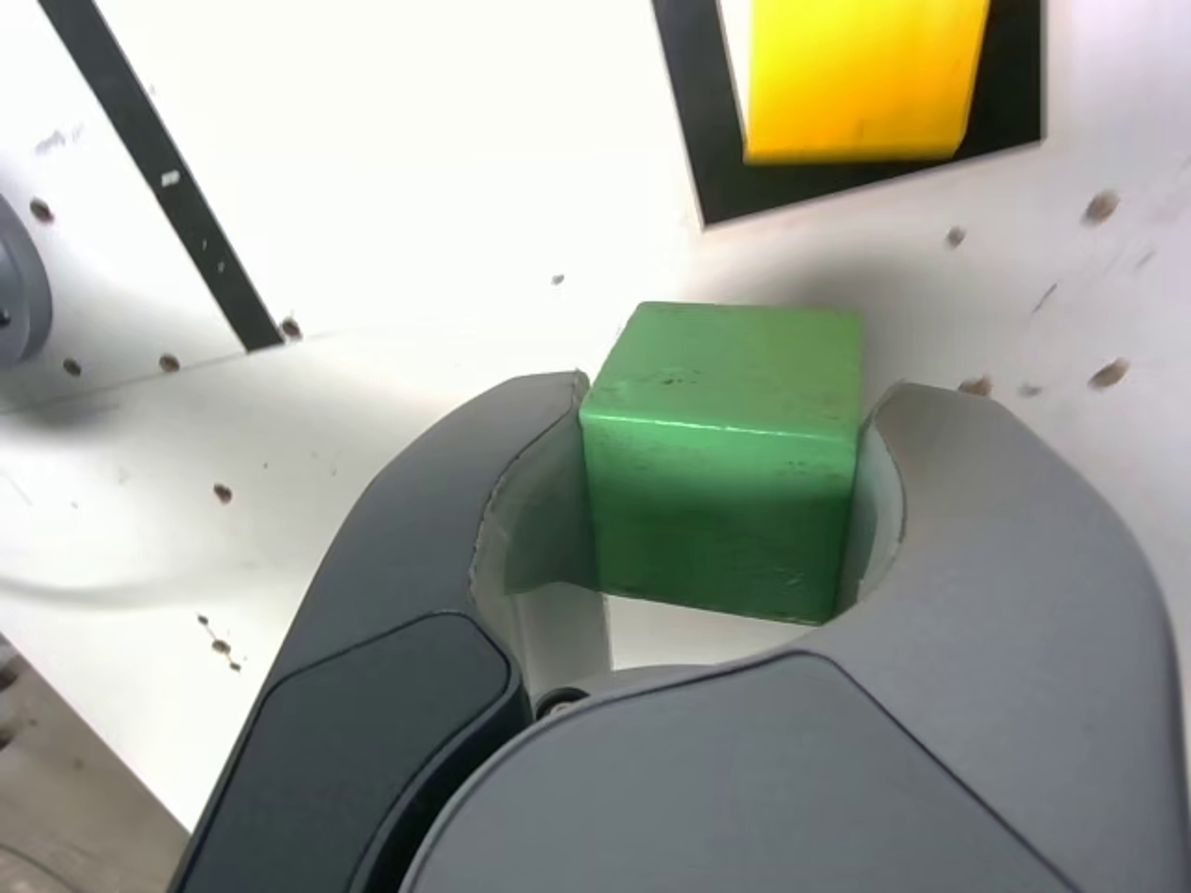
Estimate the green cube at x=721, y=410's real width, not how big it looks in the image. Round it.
Around 4cm, I'd say.
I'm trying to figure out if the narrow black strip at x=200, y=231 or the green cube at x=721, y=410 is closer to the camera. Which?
Closer: the green cube
